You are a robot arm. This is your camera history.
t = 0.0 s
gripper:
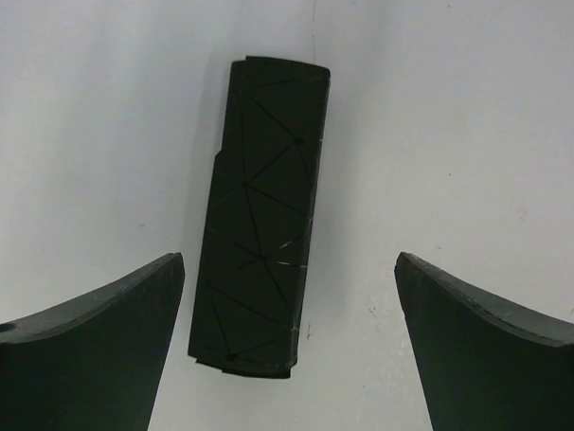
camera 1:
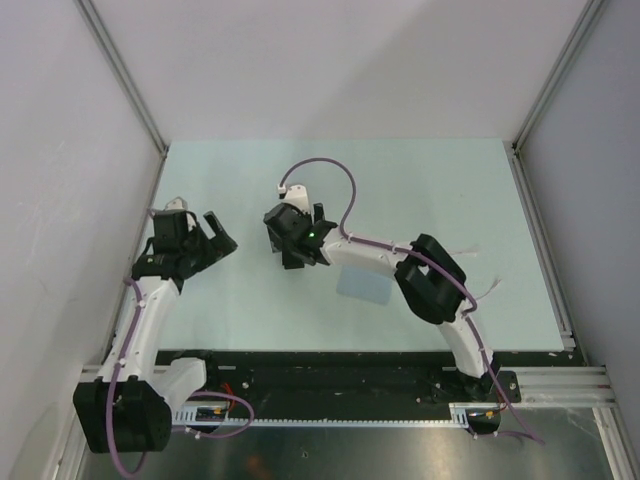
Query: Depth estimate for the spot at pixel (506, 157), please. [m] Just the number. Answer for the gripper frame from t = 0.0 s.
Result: 0.216
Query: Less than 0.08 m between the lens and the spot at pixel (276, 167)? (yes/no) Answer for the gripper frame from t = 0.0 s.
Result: No.
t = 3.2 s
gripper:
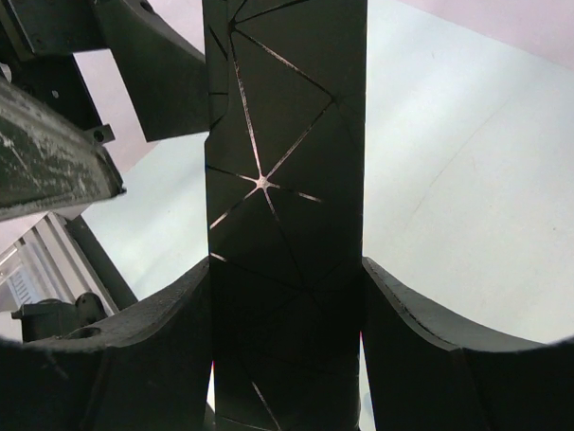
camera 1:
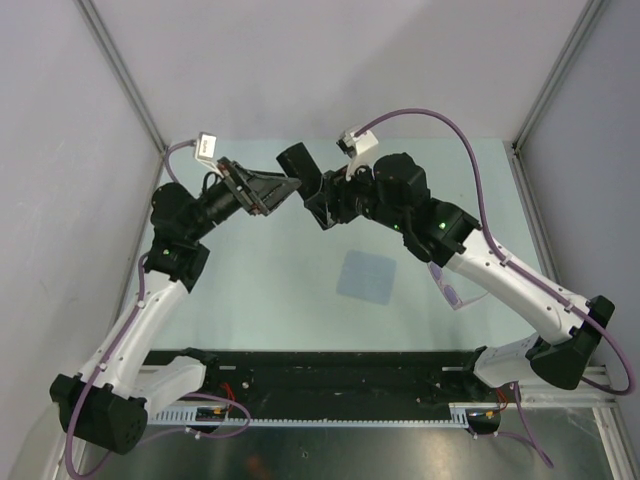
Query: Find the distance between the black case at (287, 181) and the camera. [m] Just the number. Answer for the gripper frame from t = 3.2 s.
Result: 0.121
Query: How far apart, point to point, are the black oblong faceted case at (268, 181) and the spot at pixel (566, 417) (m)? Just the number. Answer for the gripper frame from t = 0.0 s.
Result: 0.149
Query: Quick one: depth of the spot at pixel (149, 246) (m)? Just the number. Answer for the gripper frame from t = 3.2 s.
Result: 0.606
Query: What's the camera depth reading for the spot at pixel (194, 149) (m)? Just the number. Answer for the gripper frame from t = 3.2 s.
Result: 0.669
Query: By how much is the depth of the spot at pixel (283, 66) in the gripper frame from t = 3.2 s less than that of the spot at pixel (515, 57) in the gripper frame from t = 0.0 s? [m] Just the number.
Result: 0.102
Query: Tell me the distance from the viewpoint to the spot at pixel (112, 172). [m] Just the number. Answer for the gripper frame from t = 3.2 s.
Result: 0.097
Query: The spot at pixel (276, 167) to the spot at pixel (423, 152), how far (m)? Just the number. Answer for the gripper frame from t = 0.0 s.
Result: 0.092
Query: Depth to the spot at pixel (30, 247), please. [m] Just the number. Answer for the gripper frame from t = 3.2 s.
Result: 0.672
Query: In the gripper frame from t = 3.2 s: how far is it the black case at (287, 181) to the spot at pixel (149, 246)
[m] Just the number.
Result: 0.539
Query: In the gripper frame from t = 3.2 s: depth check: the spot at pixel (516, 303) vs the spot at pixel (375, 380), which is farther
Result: spot at pixel (516, 303)
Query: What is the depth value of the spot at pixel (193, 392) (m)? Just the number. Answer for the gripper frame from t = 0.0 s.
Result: 0.217
